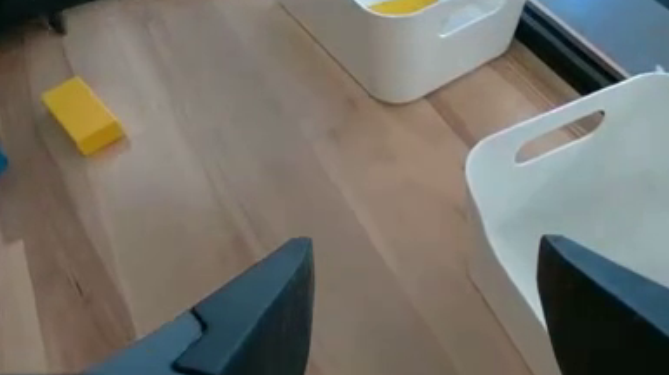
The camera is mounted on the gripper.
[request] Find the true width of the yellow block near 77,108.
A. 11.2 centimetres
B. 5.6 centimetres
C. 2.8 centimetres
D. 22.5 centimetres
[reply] C
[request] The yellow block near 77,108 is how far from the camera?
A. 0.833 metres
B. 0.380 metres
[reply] B
